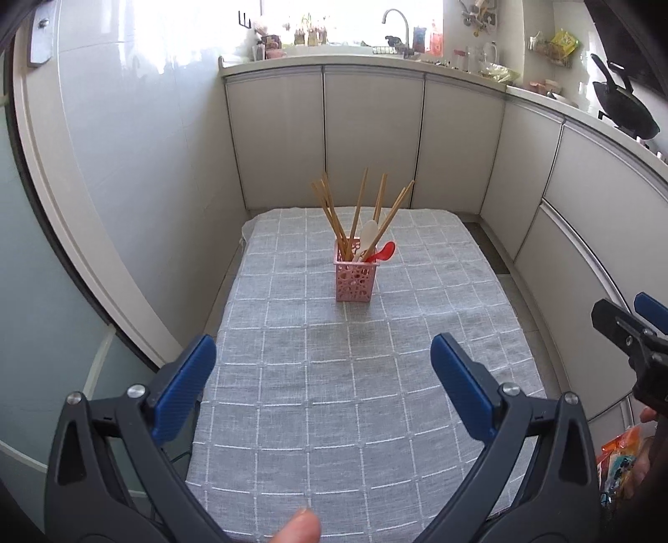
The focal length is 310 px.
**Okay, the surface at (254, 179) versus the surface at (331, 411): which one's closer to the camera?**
surface at (331, 411)

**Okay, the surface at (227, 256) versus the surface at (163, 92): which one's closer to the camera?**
surface at (163, 92)

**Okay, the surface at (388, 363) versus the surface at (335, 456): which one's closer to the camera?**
surface at (335, 456)

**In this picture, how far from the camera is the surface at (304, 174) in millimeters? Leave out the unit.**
1039

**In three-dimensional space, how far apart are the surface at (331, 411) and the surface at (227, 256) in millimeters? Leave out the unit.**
784

